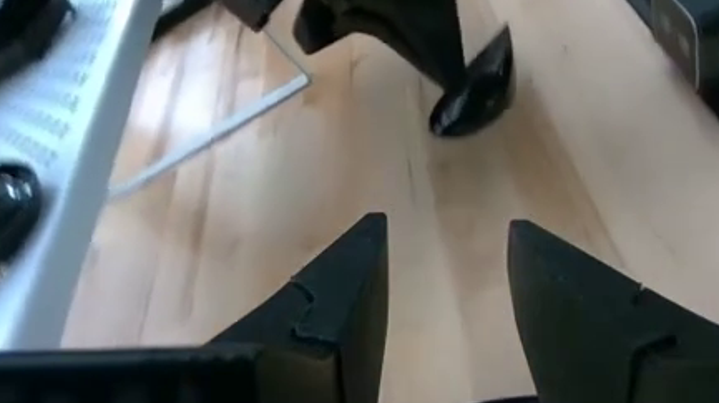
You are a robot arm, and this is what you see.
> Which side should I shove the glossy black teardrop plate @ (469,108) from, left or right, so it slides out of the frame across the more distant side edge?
right
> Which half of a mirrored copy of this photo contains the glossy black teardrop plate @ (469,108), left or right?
left
